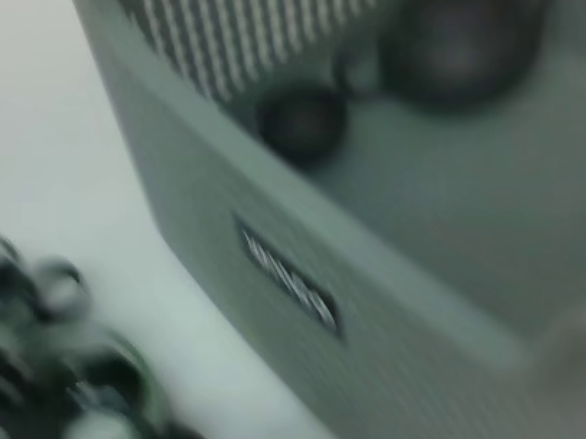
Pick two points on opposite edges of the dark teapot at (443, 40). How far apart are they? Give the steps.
Physical span ~ 8.4 cm
Edges: (377, 40), (540, 40)
Span in the image = 540 - 377 = 163 px
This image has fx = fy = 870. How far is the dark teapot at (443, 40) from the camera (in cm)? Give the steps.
Distance from the camera = focal length * physical span / span in the image = 870 * 8.4 / 163 = 44.8 cm
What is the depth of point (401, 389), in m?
0.286
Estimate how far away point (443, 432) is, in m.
0.280
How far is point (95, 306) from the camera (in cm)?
45.0
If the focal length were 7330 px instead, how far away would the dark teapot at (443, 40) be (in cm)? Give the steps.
Distance from the camera = focal length * physical span / span in the image = 7330 * 8.4 / 163 = 377.7 cm
